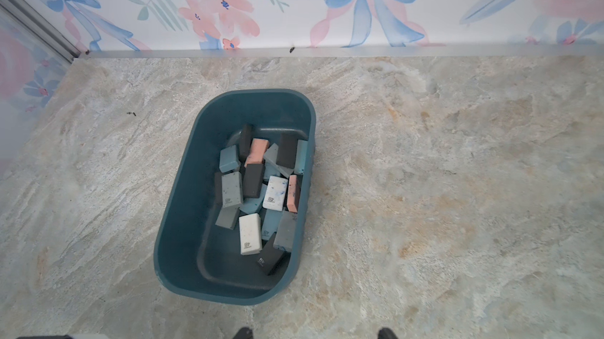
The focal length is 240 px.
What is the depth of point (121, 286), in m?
0.33
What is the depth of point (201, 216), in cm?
32.7
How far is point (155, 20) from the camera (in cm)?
46.0
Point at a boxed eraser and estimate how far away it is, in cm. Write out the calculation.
Pixel: (250, 232)
Edge pixels: (249, 214), (251, 254)
Span in the image = √((251 − 249)² + (254 − 214)²) = 40 px
Physical span ≈ 4.7 cm
Depth = focal length × physical span ÷ span in the image = 240 × 4.7 ÷ 40 = 28.2 cm
